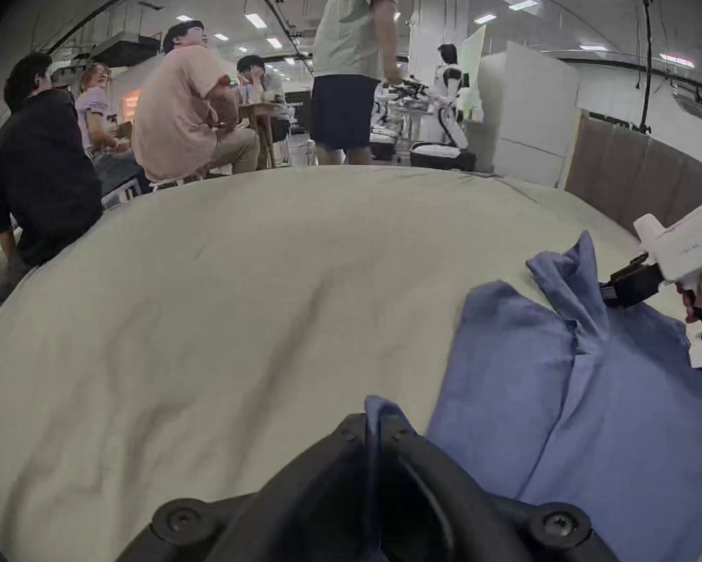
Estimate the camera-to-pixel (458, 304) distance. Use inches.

8.9 in

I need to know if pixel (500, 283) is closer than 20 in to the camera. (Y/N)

Y

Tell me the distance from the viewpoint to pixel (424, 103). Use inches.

98.5 in

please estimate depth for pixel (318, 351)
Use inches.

7.3 in

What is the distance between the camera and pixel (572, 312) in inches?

7.9 in

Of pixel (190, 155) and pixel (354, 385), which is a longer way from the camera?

pixel (190, 155)

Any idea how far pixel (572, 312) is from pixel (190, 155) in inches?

53.5 in

